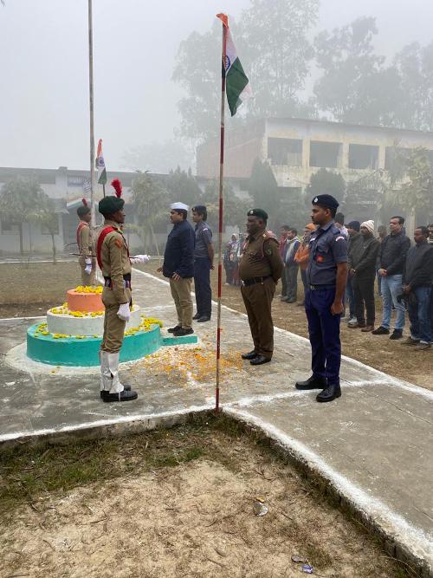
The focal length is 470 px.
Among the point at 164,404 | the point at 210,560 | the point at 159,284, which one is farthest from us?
the point at 159,284

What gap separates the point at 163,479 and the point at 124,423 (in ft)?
2.52

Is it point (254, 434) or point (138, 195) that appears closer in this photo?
point (254, 434)

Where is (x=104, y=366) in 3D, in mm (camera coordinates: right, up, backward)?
(-1061, -729, -4426)

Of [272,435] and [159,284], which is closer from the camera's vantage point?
[272,435]

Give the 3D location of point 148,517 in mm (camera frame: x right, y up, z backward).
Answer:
(-413, -1390, -2846)

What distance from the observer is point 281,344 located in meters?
6.73

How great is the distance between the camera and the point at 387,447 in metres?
3.57

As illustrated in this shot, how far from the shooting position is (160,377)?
513cm

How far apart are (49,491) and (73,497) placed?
0.19 m

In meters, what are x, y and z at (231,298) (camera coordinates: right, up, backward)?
(0.39, -0.24, -12.02)

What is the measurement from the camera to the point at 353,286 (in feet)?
27.3

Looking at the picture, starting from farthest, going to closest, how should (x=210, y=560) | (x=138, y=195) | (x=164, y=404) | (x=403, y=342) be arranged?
(x=138, y=195)
(x=403, y=342)
(x=164, y=404)
(x=210, y=560)

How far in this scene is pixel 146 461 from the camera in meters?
3.52

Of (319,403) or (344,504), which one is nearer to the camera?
(344,504)

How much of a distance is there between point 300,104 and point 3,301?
43948mm

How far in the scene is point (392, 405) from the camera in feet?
14.5

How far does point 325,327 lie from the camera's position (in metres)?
4.59

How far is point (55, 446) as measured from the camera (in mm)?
3678

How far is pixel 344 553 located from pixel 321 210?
2994 millimetres

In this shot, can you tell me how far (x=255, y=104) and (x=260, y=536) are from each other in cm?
4927

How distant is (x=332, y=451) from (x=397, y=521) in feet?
2.79

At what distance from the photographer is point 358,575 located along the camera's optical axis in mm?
2408
